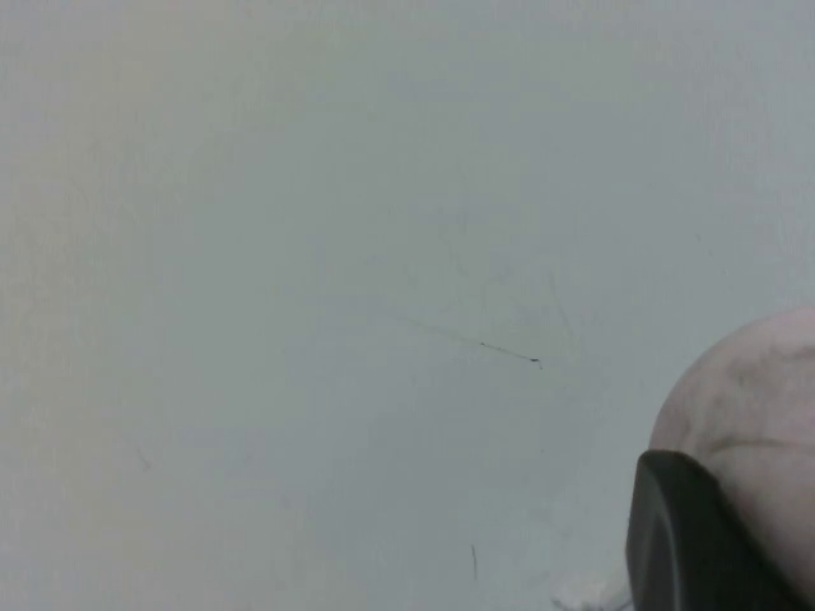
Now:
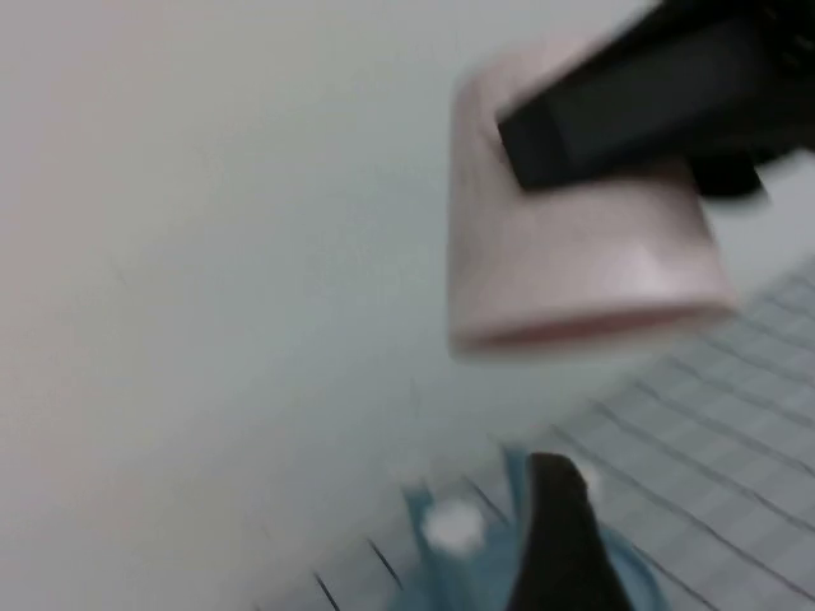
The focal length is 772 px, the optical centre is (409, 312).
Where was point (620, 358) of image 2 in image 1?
hidden
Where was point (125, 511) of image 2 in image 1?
out of view
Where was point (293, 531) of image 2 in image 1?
out of view
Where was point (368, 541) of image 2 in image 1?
out of view
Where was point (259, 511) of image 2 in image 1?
out of view
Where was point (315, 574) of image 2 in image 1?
out of view
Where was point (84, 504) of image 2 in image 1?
out of view
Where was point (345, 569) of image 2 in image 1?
out of view
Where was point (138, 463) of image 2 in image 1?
out of view
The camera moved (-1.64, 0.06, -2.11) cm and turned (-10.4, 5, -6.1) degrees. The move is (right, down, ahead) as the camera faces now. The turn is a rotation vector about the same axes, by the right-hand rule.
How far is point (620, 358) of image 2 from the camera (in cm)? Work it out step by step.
Same point in image 1: hidden, so can't triangulate
Depth by eye ≈ 74.5 cm
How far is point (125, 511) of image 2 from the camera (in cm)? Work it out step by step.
Same point in image 1: out of view, so can't triangulate
Depth by eye ≈ 50.7 cm
